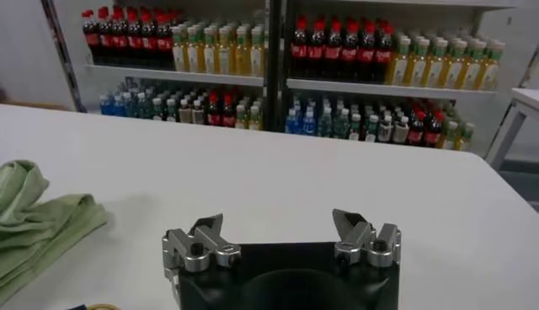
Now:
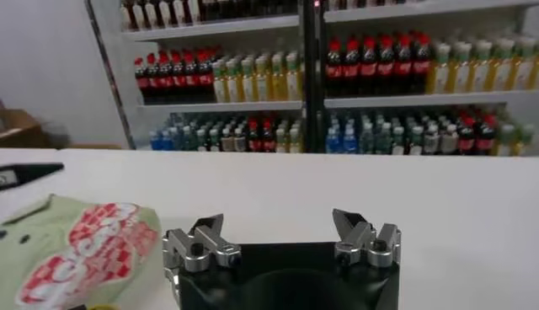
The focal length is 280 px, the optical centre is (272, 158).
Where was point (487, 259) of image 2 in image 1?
[404, 243]
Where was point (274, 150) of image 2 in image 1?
[234, 126]
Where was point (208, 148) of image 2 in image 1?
[164, 118]
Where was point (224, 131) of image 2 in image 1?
[182, 102]
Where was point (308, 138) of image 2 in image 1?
[268, 117]
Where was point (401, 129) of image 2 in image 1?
[358, 116]
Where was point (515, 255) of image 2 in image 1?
[429, 241]
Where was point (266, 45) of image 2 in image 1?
[232, 15]
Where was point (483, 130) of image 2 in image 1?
[432, 125]
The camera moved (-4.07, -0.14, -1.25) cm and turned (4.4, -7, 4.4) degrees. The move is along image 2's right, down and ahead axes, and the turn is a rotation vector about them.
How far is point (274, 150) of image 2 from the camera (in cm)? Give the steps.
In image 1: (234, 126)
Lens distortion: small
Corrected for the turn = (234, 126) rotated by (-4.4, 7, -4.4) degrees = (267, 149)
Disparity in x = 267 - 274 = -7 px, too small to triangulate
Depth ≈ 143.1 cm
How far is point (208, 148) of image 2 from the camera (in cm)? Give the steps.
In image 1: (164, 118)
Lens distortion: small
Corrected for the turn = (164, 118) rotated by (-4.4, 7, -4.4) degrees = (200, 148)
Disparity in x = 200 - 208 = -8 px, too small to triangulate
Depth ≈ 152.3 cm
